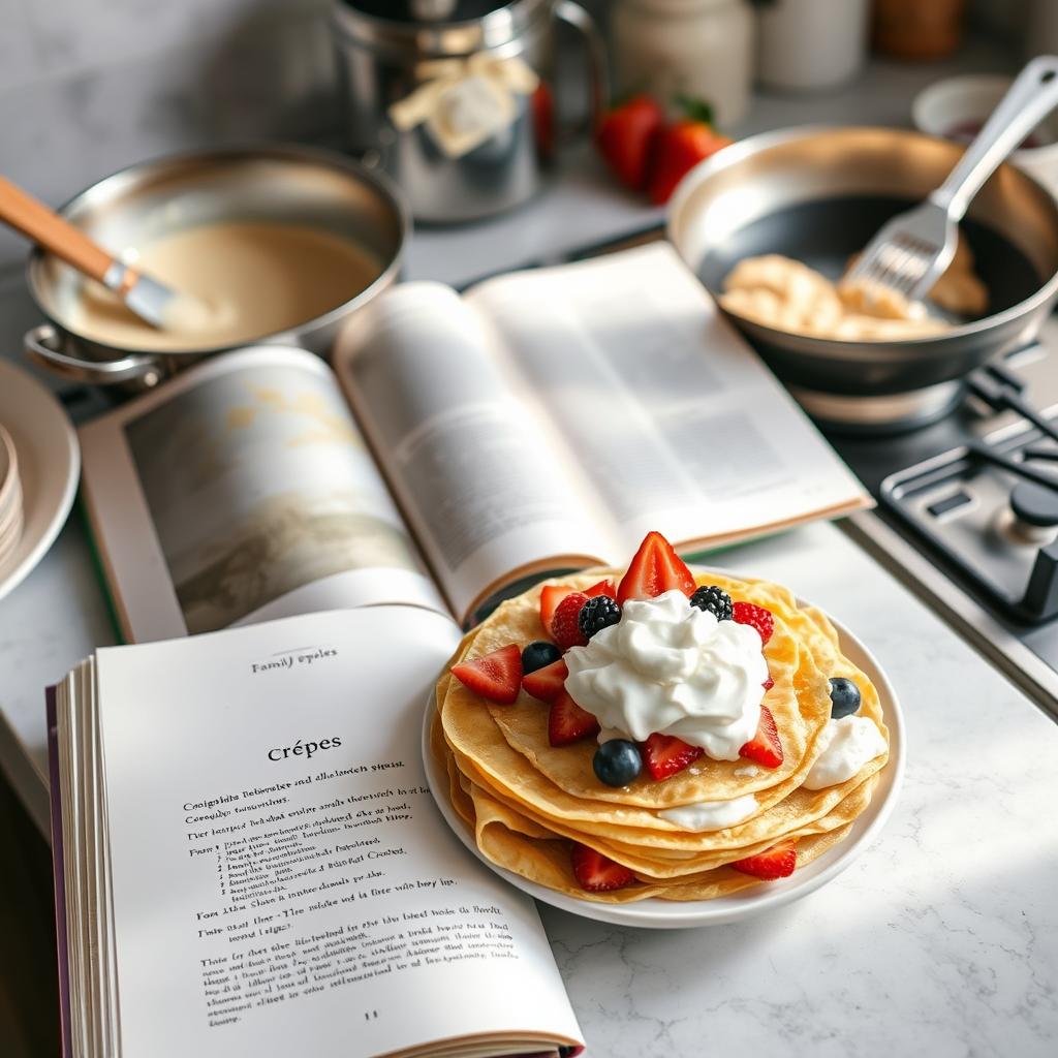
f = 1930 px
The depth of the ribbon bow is 46.9 inches.
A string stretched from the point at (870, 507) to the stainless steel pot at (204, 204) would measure 18.7 inches.
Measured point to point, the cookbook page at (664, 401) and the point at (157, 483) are 11.4 inches apart.
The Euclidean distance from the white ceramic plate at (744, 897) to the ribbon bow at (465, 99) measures 22.1 inches.
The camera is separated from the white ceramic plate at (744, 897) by 33.6 inches.
